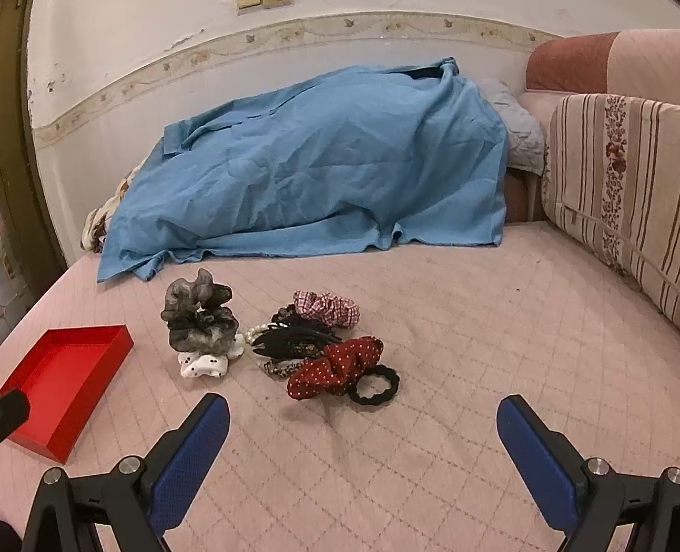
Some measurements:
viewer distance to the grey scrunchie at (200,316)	358 millimetres
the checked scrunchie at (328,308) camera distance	381 millimetres
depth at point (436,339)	376 millimetres
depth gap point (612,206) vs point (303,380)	126 millimetres
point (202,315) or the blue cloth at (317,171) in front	point (202,315)
